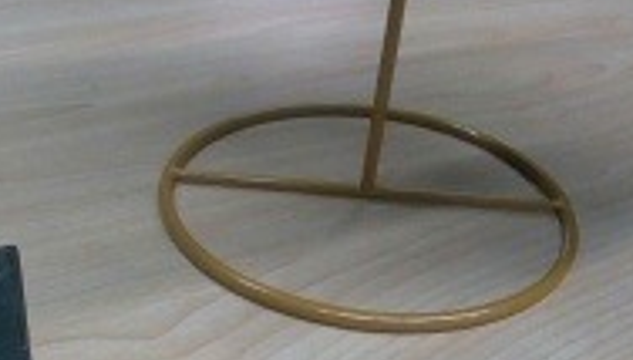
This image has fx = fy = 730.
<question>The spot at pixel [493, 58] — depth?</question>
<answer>445 mm</answer>
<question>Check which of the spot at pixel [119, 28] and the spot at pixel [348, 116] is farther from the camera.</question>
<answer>The spot at pixel [119, 28]</answer>
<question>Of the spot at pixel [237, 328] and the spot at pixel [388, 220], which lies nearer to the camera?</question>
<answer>The spot at pixel [237, 328]</answer>
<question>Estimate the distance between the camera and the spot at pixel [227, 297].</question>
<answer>228 mm</answer>
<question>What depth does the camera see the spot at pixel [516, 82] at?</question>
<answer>415 mm</answer>
